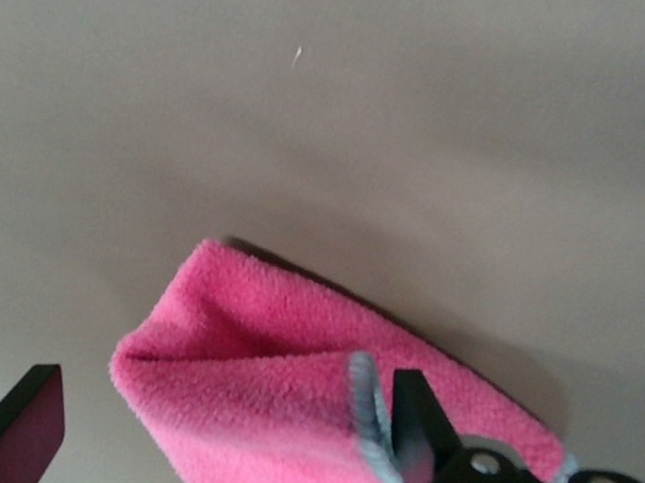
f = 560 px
[request] From the camera, how far is the small bright pink fleecy towel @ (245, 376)?
[A] 7.1 cm
[B] 15.3 cm
[reply] B
[request] How much lateral travel brings the tool tip in line with the small bright pink fleecy towel?
[reply] Right: 0.4 cm.
[request] how much up/down does the arm need to go, in the gripper frame, to face the small bright pink fleecy towel straight on
[reply] Up: 0.6 cm.
